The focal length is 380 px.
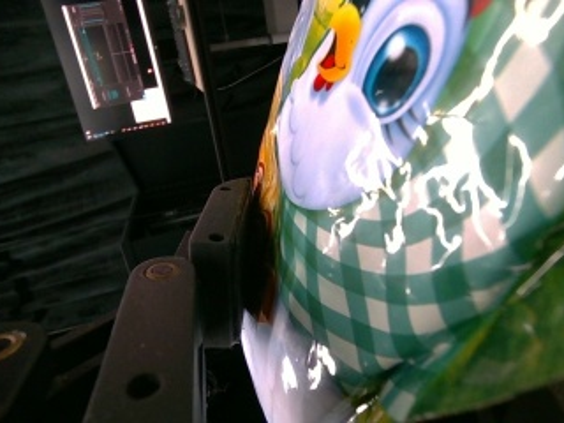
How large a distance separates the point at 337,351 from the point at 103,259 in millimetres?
2595

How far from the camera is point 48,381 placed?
64mm

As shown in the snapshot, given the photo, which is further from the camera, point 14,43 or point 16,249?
point 16,249

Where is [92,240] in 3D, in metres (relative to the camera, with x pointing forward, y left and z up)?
(2.344, 1.146, -0.176)

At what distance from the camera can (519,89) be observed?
0.046 m

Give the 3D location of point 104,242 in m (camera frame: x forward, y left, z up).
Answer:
(2.355, 1.077, -0.188)

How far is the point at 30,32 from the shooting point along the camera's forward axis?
1.916 meters

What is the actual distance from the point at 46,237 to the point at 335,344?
2.641 metres

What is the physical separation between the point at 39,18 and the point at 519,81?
2403mm

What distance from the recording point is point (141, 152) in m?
1.802

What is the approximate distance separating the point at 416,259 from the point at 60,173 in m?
2.484

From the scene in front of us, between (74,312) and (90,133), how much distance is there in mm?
1394

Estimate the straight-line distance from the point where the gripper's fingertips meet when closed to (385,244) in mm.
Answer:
50

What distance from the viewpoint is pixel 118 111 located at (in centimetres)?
166.0

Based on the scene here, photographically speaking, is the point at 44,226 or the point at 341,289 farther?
the point at 44,226

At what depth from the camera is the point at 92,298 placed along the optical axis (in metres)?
2.484

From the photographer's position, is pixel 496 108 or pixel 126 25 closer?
pixel 496 108

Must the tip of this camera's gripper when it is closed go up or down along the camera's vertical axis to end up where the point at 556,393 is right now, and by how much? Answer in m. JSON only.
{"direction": "down", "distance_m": 0.024}

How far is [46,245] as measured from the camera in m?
2.323

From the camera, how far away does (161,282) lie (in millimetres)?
78

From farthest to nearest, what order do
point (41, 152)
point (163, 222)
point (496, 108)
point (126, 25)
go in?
1. point (41, 152)
2. point (163, 222)
3. point (126, 25)
4. point (496, 108)

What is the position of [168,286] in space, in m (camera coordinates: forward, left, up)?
(0.078, 0.023, -0.015)

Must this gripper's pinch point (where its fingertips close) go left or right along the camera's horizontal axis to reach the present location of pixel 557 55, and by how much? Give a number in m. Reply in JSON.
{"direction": "right", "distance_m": 0.019}

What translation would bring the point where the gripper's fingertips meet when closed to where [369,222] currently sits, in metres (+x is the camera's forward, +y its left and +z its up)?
(-0.047, -0.002, 0.000)

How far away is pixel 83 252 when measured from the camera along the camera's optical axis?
236.5 cm

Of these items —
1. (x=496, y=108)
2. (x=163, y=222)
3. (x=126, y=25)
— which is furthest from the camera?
(x=163, y=222)

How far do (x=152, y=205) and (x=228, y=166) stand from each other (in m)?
0.950
